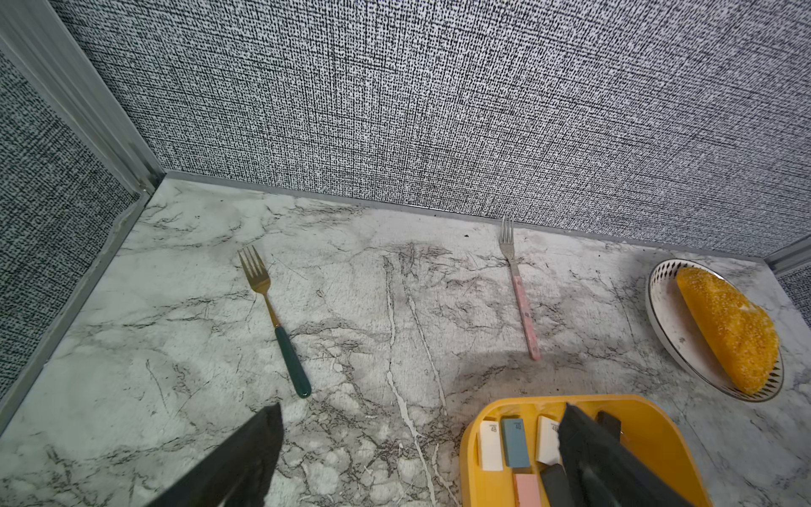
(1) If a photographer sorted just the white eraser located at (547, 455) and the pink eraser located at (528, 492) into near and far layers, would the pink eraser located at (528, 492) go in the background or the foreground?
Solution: the background
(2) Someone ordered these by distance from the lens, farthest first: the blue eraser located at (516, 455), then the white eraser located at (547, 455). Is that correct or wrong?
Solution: correct
